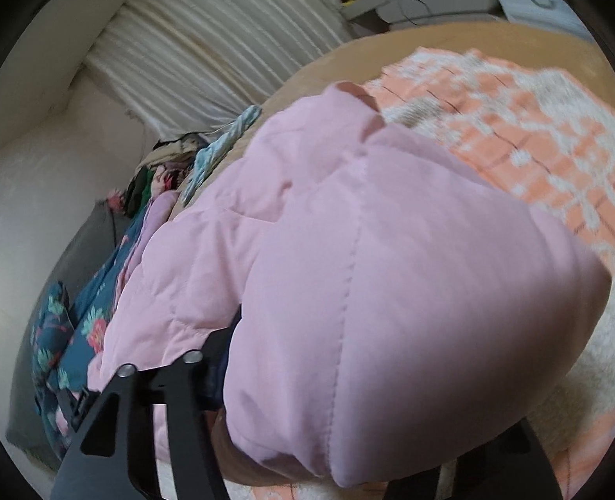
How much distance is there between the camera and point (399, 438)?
3.7cm

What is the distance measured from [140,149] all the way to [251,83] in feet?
4.834

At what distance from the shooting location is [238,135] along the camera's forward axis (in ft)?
2.899

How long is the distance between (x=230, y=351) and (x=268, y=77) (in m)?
2.564

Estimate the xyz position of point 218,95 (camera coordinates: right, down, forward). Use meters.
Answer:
(-0.883, -1.542, 1.916)

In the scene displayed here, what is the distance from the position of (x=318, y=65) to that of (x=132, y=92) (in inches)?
85.87

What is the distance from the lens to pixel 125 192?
1.663 metres

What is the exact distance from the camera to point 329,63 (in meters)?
0.708

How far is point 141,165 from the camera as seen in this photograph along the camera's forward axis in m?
1.733

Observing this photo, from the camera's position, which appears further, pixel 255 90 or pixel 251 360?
pixel 255 90

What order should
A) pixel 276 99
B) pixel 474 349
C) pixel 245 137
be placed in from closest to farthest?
pixel 474 349 → pixel 245 137 → pixel 276 99

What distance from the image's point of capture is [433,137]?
0.537 feet

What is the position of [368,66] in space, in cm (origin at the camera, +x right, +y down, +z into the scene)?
(13.5, -40.7, 40.5)

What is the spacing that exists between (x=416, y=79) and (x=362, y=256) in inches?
12.21

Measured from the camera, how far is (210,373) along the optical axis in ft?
0.222

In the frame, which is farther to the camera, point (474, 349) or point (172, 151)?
point (172, 151)

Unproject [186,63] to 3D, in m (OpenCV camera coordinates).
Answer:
(-1.176, -1.827, 1.581)

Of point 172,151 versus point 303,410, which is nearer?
point 303,410

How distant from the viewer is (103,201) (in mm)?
1548

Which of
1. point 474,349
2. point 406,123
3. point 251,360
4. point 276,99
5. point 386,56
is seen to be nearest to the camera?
point 474,349

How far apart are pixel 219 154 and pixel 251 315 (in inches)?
36.85

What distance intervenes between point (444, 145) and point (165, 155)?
7.430ft

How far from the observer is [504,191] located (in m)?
0.104
